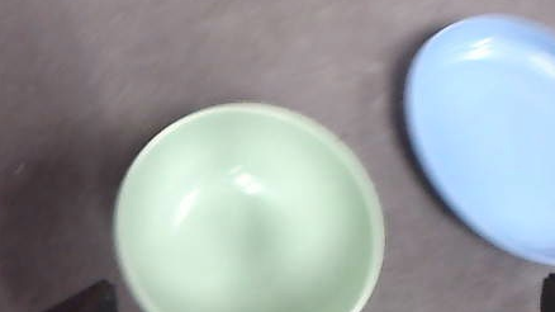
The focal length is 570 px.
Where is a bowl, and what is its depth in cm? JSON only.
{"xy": [248, 232], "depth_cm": 34.3}
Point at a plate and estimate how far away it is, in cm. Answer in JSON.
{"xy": [527, 141], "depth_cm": 44.2}
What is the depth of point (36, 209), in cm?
31.6
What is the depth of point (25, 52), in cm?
35.0
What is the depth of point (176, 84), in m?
0.37
